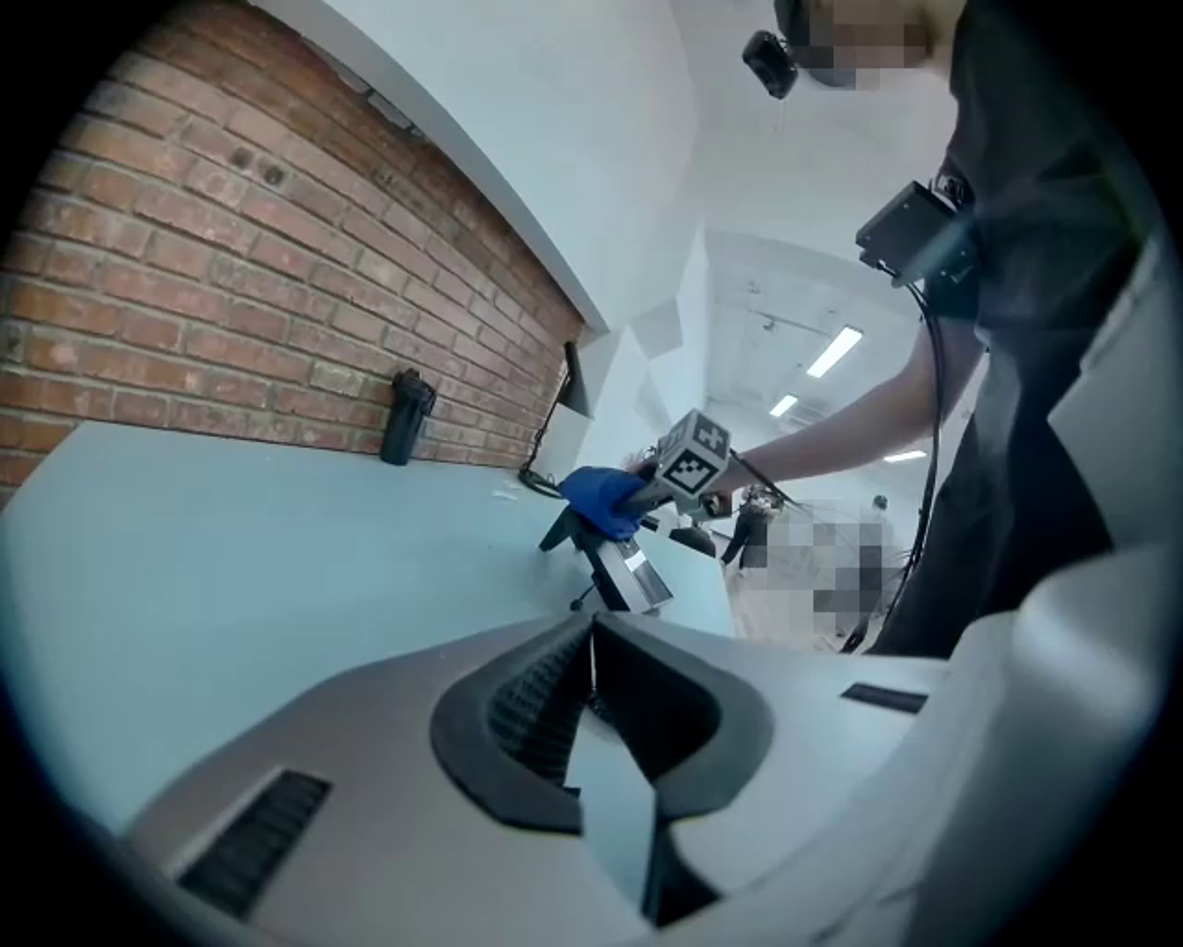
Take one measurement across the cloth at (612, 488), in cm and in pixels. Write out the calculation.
Actual span ≈ 9.1 cm
Endpoints: (589, 519), (625, 472)
Span in the image = √((625 − 589)² + (519 − 472)²) = 59 px
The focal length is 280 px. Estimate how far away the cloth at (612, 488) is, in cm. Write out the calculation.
Distance from the camera = focal length × actual span ÷ span in the image = 280 × 9.1 ÷ 59 = 43.2 cm
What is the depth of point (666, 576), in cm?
55.1
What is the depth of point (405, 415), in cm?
53.9
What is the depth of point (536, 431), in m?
1.117
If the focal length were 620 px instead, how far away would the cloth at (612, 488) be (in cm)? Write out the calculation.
Distance from the camera = focal length × actual span ÷ span in the image = 620 × 9.1 ÷ 59 = 95.6 cm
